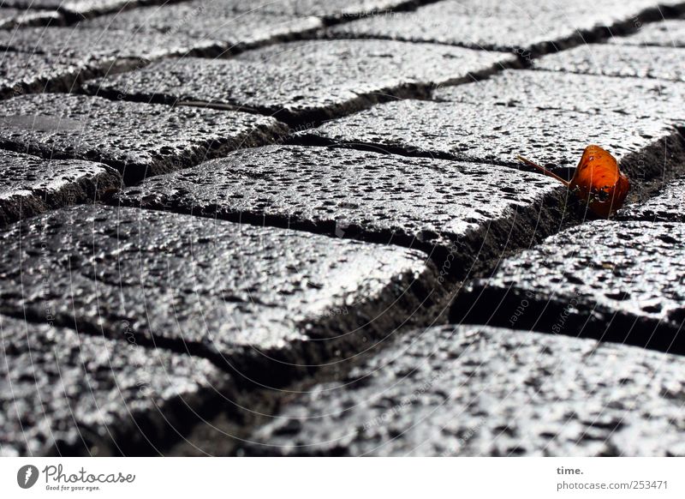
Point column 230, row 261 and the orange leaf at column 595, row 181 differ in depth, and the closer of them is point column 230, row 261.
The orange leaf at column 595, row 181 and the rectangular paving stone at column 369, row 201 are 0.09 m apart.
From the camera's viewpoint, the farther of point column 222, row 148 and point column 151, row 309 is point column 222, row 148.
